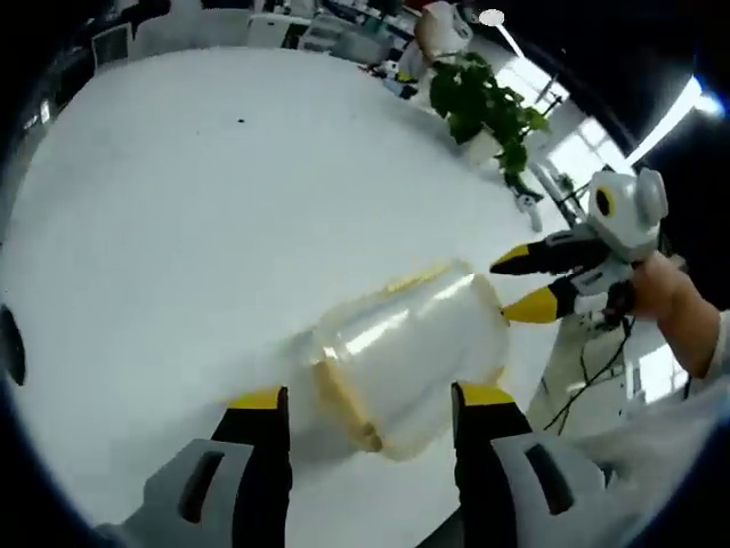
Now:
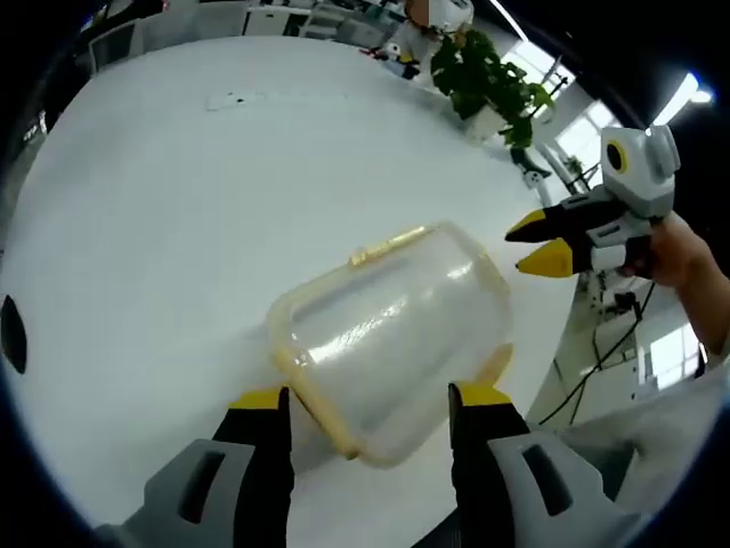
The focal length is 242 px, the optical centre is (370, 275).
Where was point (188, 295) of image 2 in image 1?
[194, 319]
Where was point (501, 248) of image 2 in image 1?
[493, 274]
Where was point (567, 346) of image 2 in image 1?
[555, 365]
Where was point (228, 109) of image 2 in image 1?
[232, 124]
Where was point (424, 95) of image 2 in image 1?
[422, 116]
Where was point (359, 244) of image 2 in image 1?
[360, 274]
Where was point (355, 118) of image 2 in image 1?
[356, 141]
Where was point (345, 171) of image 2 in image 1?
[346, 198]
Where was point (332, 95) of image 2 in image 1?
[334, 115]
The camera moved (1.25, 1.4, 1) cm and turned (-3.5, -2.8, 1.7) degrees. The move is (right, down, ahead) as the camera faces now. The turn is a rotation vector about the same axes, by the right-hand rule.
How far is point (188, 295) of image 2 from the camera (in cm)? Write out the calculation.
In image 1: (194, 319)
Lens distortion: too large to triangulate
Depth ≈ 15.0 cm
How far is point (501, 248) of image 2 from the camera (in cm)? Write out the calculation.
In image 1: (493, 274)
Lens distortion: too large to triangulate
Depth ≈ 35.4 cm
